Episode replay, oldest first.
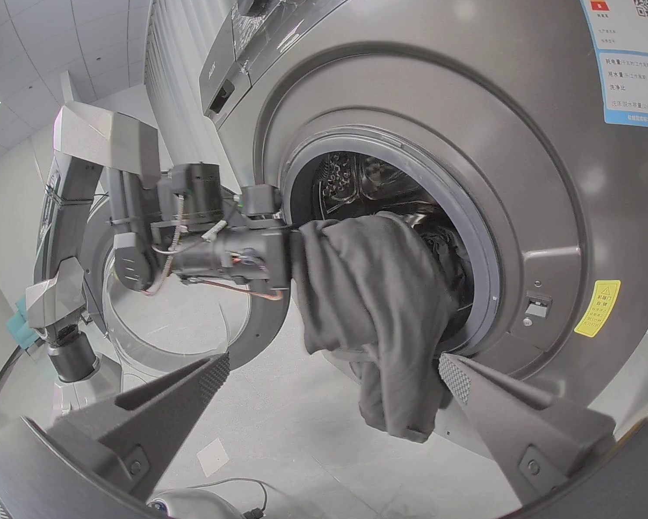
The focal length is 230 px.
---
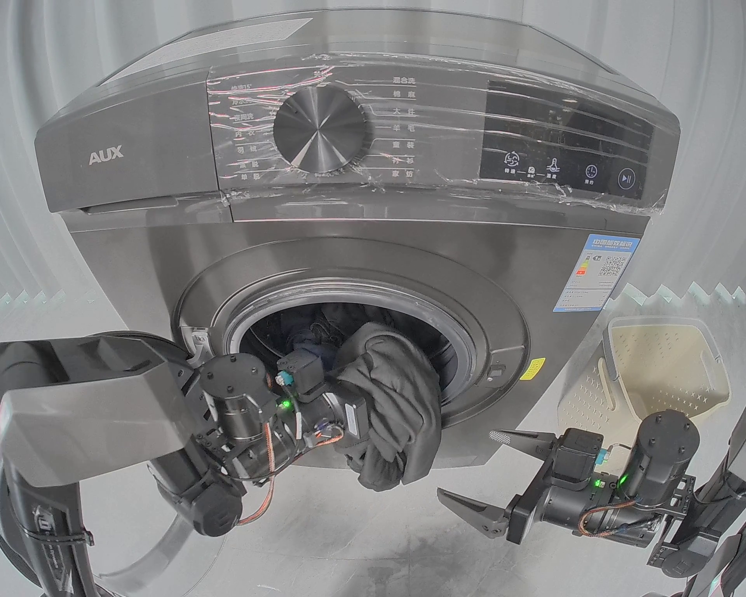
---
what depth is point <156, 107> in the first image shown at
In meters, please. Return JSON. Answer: {"result_m": 2.377}
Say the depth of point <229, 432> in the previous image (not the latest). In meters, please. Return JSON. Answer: {"result_m": 0.581}
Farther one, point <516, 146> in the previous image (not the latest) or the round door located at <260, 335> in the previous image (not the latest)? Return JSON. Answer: {"result": "round door located at <260, 335> in the previous image (not the latest)"}
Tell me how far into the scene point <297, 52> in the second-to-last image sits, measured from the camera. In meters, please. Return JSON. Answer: {"result_m": 0.157}
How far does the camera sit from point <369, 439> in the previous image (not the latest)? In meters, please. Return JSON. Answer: {"result_m": 0.472}
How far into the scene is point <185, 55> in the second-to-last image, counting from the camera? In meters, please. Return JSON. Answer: {"result_m": 1.171}
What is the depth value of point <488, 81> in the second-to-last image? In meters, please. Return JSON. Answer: {"result_m": 0.086}
